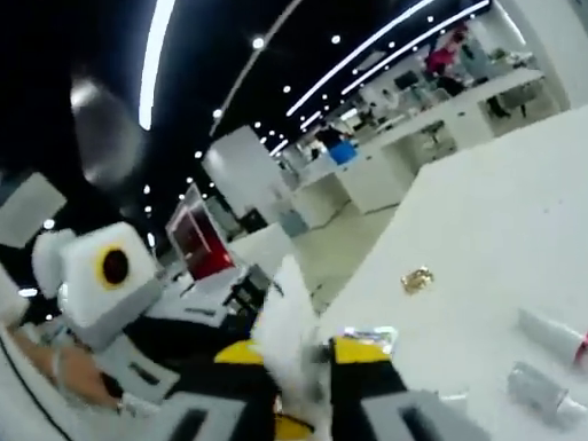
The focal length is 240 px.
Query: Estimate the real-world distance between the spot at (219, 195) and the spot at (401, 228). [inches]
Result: I'd say 192 inches.
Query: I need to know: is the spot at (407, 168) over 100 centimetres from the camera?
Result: Yes
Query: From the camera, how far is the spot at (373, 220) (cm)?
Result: Its depth is about 278 centimetres.
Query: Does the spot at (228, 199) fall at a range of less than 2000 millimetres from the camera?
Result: No
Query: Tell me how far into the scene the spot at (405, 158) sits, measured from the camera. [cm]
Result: Its depth is about 264 centimetres.
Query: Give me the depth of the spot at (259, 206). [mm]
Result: 4778 millimetres or so.
